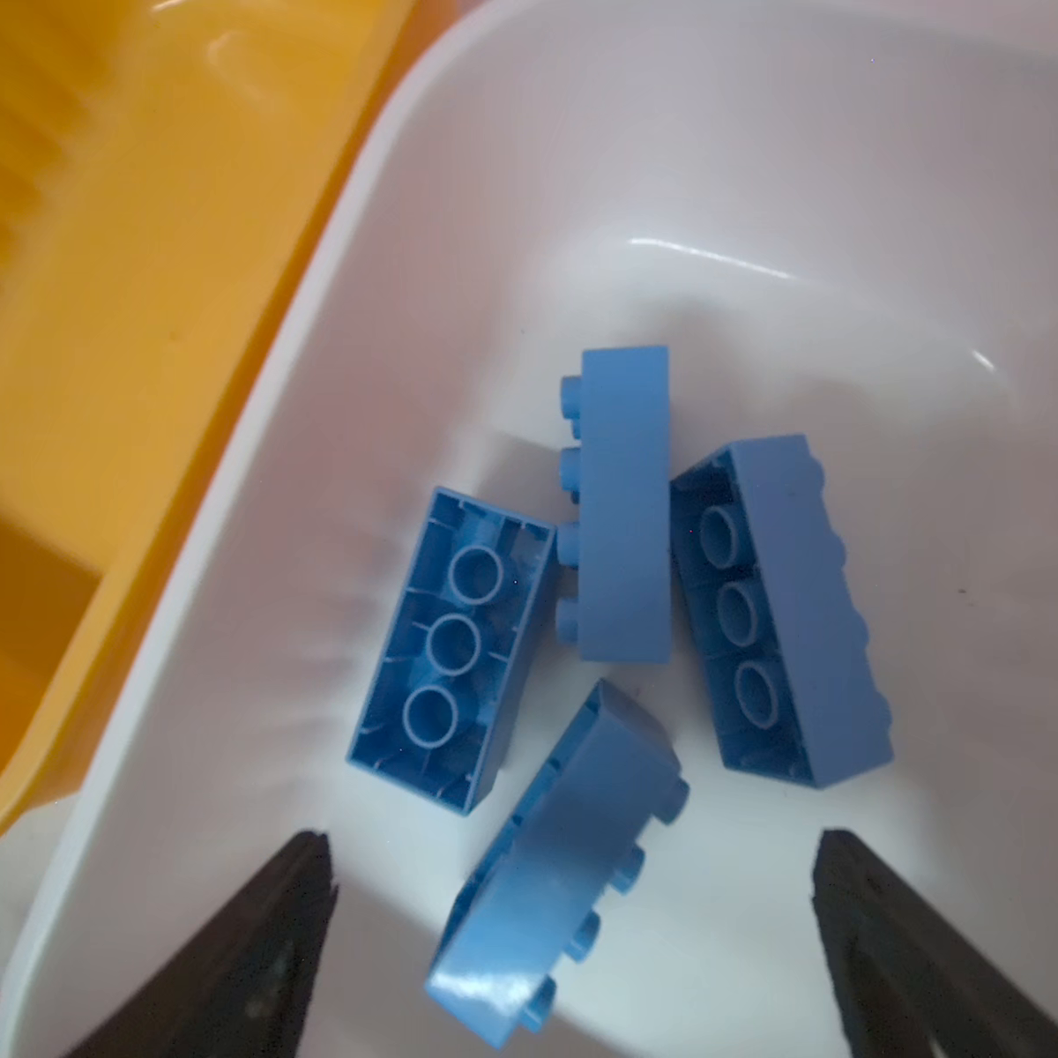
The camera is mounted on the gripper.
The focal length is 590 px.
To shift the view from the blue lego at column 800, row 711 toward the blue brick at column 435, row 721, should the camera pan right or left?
left

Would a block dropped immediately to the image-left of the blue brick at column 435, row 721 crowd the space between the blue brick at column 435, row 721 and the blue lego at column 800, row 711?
no

